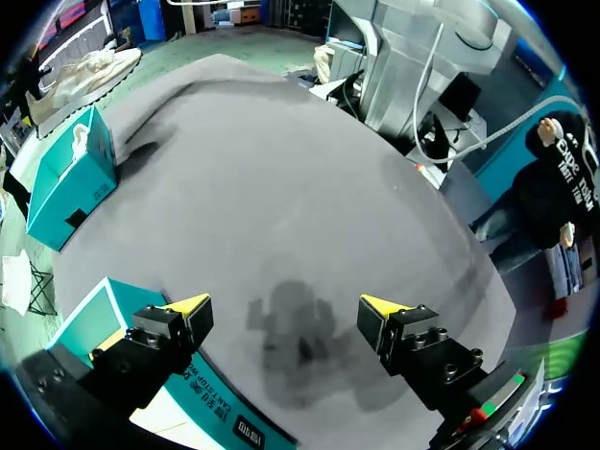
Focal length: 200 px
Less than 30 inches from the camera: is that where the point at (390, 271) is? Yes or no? Yes.
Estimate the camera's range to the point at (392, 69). ~20.2 inches.
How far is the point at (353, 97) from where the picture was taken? ~34.8 inches.
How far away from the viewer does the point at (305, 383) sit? ~9.8 inches.
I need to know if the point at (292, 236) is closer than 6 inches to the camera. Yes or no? No.
